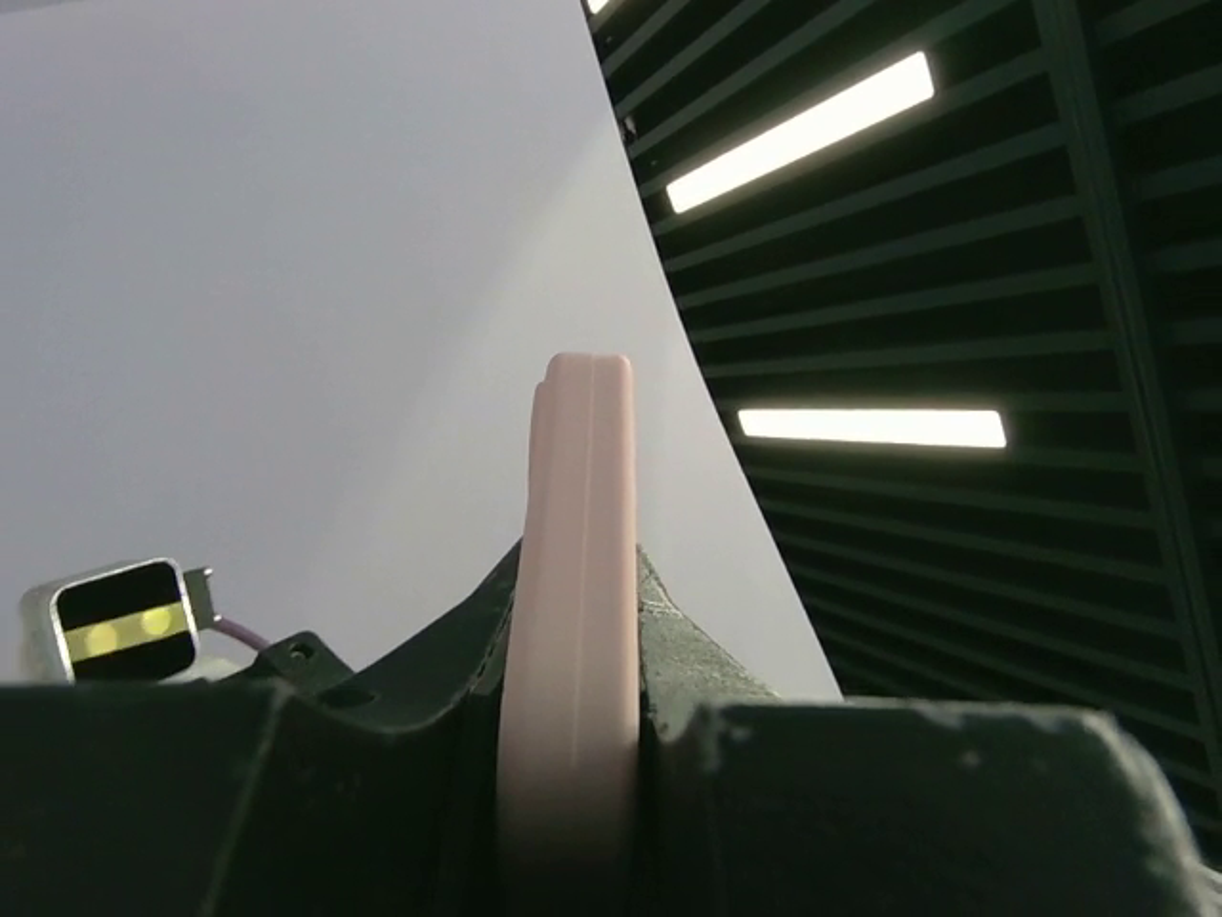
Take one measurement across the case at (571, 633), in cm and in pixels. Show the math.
Physical span ≈ 1.3 cm
Opposite edges: (510, 630), (636, 637)
Span in pixels = √((636 - 510)² + (637 - 630)²) = 126 px
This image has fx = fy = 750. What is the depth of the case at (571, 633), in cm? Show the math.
Distance from the camera = focal length × physical span / span in pixels = 750 × 1.3 / 126 = 7.7 cm
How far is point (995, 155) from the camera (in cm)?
173.3
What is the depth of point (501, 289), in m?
0.82
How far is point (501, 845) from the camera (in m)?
0.06
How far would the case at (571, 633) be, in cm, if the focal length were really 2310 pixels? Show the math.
Distance from the camera = focal length × physical span / span in pixels = 2310 × 1.3 / 126 = 23.8 cm
